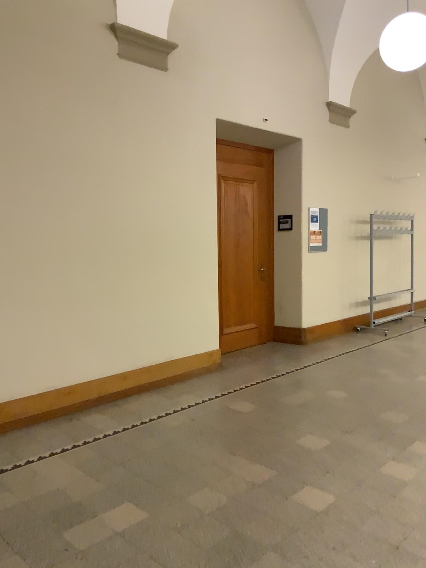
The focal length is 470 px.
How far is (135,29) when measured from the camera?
4238 mm

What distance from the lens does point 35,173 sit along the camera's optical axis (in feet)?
11.9

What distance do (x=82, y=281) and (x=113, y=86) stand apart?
1.73m

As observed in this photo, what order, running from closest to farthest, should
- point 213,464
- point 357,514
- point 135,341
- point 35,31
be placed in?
1. point 357,514
2. point 213,464
3. point 35,31
4. point 135,341

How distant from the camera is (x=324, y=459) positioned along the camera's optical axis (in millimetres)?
2918

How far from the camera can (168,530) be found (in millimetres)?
2238

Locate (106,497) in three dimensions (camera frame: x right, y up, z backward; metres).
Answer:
(-0.57, -1.18, -2.53)

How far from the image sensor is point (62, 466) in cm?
289

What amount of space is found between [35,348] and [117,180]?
1.60 m

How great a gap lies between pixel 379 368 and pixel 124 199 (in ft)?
10.2

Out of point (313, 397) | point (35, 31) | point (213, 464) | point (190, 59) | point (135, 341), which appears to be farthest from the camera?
point (190, 59)

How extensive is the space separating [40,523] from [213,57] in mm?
4474

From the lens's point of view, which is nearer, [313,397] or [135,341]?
[313,397]

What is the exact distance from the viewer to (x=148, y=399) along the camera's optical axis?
13.5 ft

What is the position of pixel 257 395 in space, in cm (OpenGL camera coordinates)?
(40, -104, -417)

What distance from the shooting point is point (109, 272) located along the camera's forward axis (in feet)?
13.7

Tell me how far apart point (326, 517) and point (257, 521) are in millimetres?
340

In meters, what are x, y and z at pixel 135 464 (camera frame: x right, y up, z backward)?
(-0.47, -1.15, -2.91)

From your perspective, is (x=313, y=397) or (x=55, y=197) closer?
(x=55, y=197)

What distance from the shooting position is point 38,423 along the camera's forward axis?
141 inches

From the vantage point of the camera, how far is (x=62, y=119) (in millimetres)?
3789

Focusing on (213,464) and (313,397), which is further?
(313,397)

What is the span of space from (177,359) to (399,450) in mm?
2373
